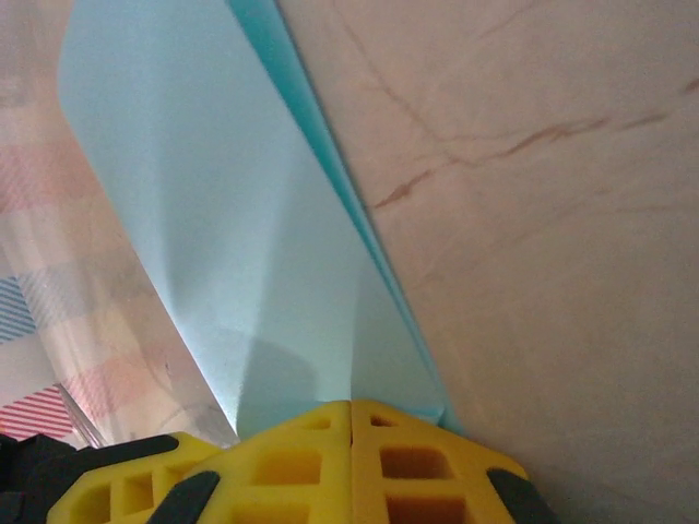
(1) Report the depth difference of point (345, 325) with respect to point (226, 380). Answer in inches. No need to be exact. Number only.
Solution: -2
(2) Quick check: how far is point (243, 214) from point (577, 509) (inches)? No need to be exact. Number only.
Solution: 3
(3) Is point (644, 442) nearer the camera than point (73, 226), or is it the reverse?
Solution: point (644, 442)
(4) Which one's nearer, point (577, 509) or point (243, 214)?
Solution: point (577, 509)
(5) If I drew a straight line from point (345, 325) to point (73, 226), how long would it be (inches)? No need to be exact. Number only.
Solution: 8
